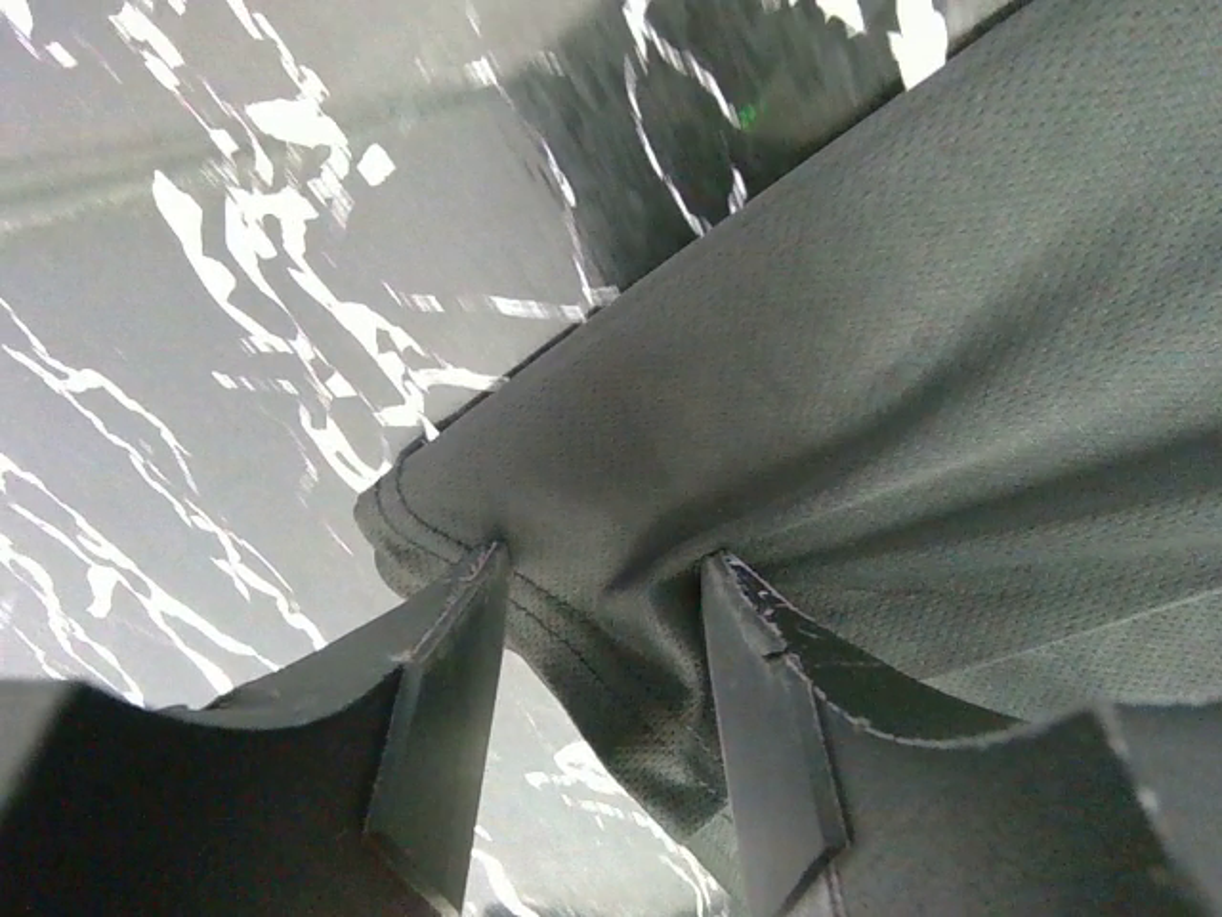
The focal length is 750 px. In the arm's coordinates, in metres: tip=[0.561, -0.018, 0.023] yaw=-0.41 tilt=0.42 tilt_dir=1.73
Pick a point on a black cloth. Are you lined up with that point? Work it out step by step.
Black cloth: pixel (923, 386)
Spot straight below the gripper: (605, 559)
Gap right in the image ≈ 0.052 m
Gap up in the image ≈ 0.043 m
Image right, in the arm's axes = (cos(yaw), sin(yaw)) = (cos(-0.41), sin(-0.41)) = (0.917, -0.399)
Image up, in the arm's axes = (-sin(yaw), cos(yaw)) = (0.399, 0.917)
Move = gap right × image right + gap up × image up = 0.052 × (0.917, -0.399) + 0.043 × (0.399, 0.917) = (0.065, 0.019) m
Target = tip + move = (0.561, -0.018) + (0.065, 0.019) = (0.626, 0.001) m
Length of the move = √(0.065² + 0.019²) = 0.068 m
Lined up (within 0.02 m)? 0.068 ≥ 0.02, so no
